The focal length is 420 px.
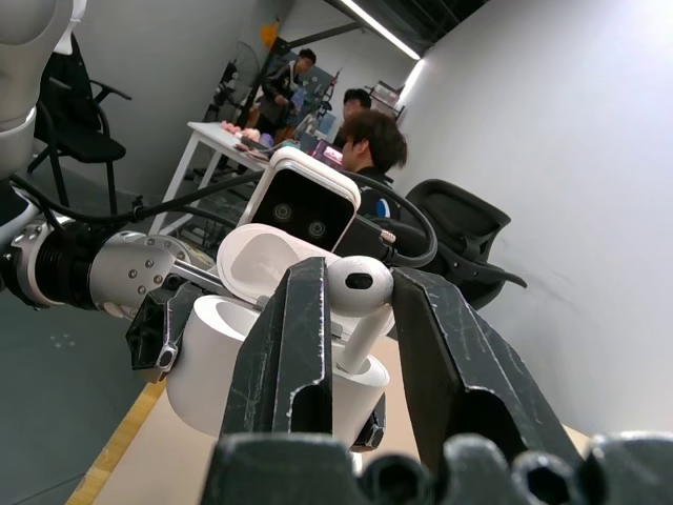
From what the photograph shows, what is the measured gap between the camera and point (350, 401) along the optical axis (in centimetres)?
11.9

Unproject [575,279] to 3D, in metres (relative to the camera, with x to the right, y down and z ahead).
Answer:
(0.636, 0.071, 1.067)

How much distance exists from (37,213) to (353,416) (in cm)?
26.1

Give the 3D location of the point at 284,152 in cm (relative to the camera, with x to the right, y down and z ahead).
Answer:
(-2.1, -4.5, 18.9)

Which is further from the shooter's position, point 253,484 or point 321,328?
point 321,328

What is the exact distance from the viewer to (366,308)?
10.0 cm

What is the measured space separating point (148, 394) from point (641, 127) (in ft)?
4.45

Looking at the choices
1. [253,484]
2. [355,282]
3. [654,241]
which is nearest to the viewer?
[253,484]

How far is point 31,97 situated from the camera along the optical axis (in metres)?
0.23

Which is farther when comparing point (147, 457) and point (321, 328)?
point (147, 457)

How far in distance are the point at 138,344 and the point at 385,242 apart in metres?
0.12

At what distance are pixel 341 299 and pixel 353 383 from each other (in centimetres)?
3.3

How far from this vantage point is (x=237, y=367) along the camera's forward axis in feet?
0.21

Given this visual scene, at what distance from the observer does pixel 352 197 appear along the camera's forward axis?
191 millimetres

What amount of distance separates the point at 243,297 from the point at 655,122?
134.7 cm

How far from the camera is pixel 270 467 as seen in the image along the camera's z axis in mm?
44

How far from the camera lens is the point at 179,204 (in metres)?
0.26

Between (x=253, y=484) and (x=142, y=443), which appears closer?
(x=253, y=484)

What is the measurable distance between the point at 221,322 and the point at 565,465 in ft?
0.30

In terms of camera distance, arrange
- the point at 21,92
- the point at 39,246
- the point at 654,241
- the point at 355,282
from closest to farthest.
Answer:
the point at 355,282
the point at 21,92
the point at 39,246
the point at 654,241

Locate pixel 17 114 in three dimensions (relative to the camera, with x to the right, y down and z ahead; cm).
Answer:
(-16.8, -7.4, 22.1)

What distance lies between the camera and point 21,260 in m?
0.26

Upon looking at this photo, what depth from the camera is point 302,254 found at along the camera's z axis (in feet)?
0.54
